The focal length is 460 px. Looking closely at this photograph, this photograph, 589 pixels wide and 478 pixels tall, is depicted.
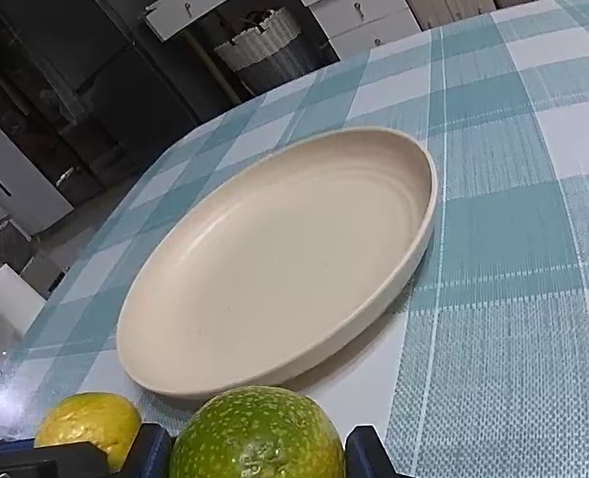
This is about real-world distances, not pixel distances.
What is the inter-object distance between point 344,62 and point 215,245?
1.089ft

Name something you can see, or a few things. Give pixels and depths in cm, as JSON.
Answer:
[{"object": "green citrus fruit", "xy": [257, 472], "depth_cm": 9.3}, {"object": "plate", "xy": [272, 266], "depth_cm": 26.0}]

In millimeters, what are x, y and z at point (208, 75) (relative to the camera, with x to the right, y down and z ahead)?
(-396, -806, 2112)

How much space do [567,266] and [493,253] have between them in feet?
0.114

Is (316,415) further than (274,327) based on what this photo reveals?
No

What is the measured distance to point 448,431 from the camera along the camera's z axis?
0.446 feet

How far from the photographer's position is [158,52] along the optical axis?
6.239 ft

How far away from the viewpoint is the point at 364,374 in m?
0.173

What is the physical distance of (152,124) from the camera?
2.107m

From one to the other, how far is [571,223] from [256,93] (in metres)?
1.856

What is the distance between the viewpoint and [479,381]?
0.144 metres

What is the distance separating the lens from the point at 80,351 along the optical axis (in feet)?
1.063

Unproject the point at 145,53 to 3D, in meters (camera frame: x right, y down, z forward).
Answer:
(-0.626, -0.843, 1.844)

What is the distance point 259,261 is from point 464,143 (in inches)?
5.64

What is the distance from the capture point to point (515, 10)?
41.3 centimetres

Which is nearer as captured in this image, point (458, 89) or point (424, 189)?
point (424, 189)

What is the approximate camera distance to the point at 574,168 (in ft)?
0.652
